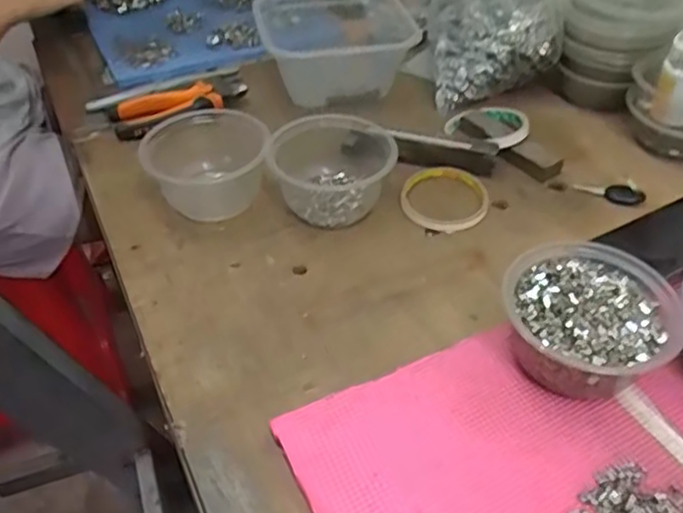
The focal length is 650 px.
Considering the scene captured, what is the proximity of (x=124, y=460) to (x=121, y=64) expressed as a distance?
60.1cm

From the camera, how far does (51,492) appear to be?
107.4 cm

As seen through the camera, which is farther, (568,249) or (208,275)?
(208,275)

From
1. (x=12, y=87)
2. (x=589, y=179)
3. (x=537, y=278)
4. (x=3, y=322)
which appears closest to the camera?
(x=537, y=278)

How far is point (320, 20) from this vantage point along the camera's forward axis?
84.4 centimetres

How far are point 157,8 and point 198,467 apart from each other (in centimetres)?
75.6

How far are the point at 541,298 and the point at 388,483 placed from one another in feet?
0.523

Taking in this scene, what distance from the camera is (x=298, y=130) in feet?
1.955

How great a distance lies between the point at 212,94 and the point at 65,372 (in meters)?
0.413

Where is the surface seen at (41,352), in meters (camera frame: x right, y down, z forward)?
(-0.371, 0.119, 0.801)

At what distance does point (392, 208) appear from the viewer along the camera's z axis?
602mm

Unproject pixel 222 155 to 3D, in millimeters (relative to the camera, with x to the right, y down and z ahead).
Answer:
(-115, -99, 630)

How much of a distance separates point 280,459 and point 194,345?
0.383ft

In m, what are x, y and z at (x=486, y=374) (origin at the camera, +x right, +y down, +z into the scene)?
(0.103, 0.084, 0.461)

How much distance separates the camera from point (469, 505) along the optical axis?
392 millimetres

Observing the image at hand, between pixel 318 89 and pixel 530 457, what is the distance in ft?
1.544

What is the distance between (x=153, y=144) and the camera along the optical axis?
0.614 metres

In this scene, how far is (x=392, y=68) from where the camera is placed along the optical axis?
740mm

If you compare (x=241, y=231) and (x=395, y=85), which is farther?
(x=395, y=85)

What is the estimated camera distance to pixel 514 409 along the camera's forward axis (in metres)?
0.437

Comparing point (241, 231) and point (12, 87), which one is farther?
point (12, 87)

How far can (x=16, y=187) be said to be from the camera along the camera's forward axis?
35.65 inches

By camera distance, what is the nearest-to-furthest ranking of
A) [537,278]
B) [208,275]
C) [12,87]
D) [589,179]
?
1. [537,278]
2. [208,275]
3. [589,179]
4. [12,87]
